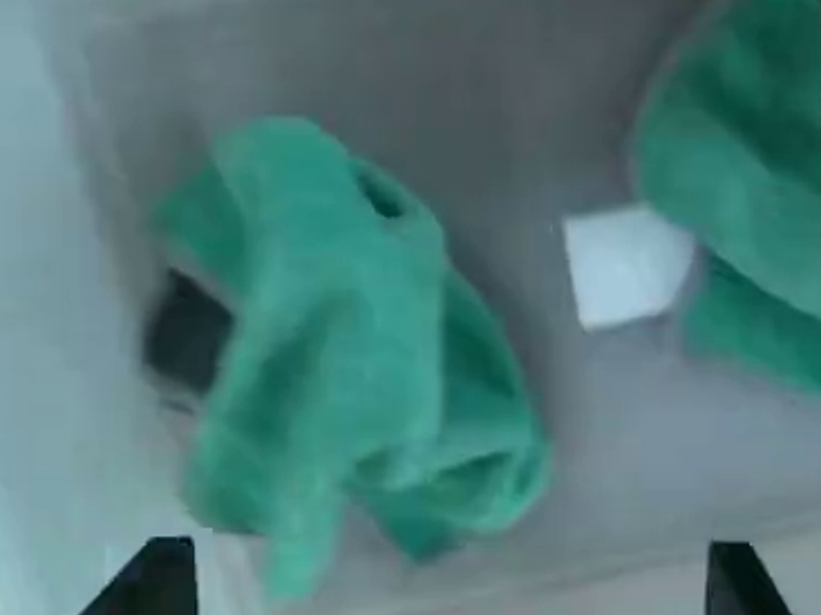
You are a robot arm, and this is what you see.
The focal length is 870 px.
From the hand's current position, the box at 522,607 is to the right.
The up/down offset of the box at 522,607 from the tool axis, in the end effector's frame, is 81mm down.
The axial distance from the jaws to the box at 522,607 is 130mm.
